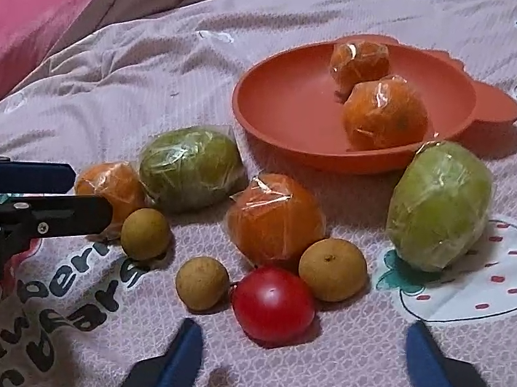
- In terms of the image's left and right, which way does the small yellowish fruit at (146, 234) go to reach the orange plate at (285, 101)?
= right
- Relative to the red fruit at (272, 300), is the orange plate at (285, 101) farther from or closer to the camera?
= farther
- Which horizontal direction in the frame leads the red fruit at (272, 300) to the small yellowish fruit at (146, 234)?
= left
